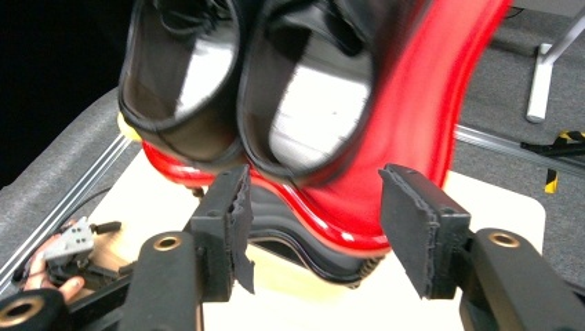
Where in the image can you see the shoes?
(311, 97)

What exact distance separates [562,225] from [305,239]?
1.150 metres

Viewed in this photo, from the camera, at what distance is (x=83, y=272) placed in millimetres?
479

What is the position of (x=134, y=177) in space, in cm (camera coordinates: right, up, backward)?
(-33.6, -2.6, -63.8)

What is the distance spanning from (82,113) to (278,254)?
1347mm

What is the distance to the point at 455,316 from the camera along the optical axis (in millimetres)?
475

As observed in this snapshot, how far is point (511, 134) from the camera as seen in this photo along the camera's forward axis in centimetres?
127.0

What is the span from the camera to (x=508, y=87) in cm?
137.4

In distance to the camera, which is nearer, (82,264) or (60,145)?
(82,264)

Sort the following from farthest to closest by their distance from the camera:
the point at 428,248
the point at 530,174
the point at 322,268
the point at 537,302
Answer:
1. the point at 530,174
2. the point at 322,268
3. the point at 428,248
4. the point at 537,302

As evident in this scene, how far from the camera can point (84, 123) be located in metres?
1.394

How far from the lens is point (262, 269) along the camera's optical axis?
20.89 inches

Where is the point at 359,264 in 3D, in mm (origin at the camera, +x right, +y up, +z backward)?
(96, -141, -427)

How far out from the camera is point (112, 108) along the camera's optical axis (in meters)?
1.412

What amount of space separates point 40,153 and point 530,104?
2146 mm

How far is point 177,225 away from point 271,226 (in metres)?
0.234

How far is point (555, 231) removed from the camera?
1.068m

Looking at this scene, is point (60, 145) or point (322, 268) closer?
point (322, 268)
